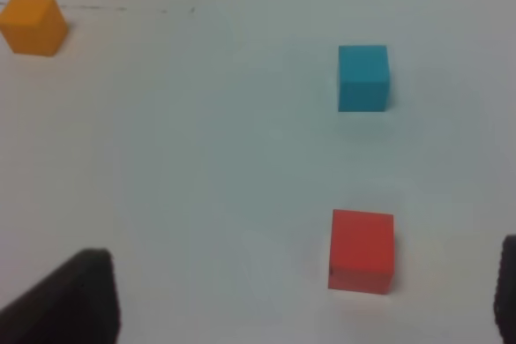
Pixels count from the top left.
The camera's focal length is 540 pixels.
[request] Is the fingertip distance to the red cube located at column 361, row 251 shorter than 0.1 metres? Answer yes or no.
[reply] no
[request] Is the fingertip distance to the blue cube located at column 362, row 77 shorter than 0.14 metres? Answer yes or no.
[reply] no
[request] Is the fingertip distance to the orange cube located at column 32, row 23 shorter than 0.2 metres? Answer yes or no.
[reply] no
